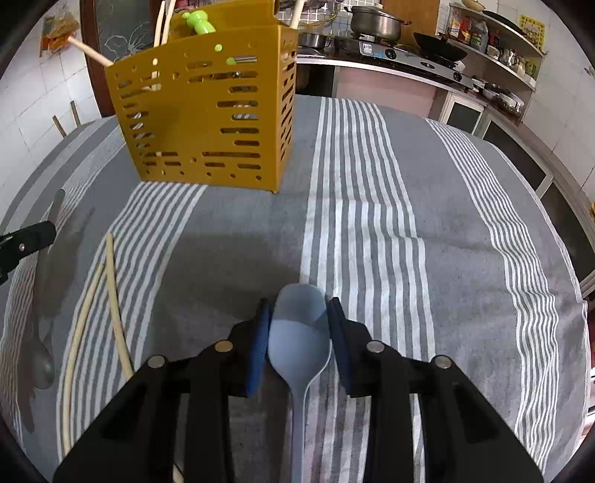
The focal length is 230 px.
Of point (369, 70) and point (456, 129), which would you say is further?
point (369, 70)

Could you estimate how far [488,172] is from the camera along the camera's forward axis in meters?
0.230

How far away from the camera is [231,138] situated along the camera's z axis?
14.9 cm

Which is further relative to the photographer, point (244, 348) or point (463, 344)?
point (463, 344)

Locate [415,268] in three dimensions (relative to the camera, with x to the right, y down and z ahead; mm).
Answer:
(80, 17, 142)

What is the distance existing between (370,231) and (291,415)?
130 millimetres

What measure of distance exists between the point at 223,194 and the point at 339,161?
4.44 inches

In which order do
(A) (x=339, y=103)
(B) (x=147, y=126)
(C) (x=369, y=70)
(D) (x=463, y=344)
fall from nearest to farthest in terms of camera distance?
(D) (x=463, y=344), (B) (x=147, y=126), (A) (x=339, y=103), (C) (x=369, y=70)

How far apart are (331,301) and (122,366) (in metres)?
0.137

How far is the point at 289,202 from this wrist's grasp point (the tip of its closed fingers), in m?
0.082

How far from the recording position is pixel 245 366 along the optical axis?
70mm

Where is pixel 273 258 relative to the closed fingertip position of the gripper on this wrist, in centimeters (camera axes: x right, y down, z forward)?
(-1.7, -2.8, 1.6)

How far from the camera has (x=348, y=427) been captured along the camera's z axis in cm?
8.9

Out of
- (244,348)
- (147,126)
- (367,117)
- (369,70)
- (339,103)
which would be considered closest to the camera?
(244,348)

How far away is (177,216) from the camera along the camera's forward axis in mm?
164

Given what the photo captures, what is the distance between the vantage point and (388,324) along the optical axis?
0.122 meters

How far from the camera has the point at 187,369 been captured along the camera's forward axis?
0.068 m

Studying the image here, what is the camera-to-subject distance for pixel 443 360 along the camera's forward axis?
6.3 cm

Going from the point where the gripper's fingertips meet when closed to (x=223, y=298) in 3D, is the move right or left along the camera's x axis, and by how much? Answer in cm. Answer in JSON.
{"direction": "left", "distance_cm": 4.5}

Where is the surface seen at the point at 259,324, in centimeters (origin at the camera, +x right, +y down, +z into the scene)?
(-1.7, 3.6, 9.6)

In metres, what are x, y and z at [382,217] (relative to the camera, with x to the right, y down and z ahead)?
(0.065, -0.020, 0.168)

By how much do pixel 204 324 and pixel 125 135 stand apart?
0.182 m

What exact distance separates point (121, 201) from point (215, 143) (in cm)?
11.8

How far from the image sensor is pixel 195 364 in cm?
6.5

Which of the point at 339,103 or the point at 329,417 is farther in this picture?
the point at 339,103

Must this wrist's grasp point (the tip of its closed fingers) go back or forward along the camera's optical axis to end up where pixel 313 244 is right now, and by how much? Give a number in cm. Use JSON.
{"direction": "forward", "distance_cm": 2.3}
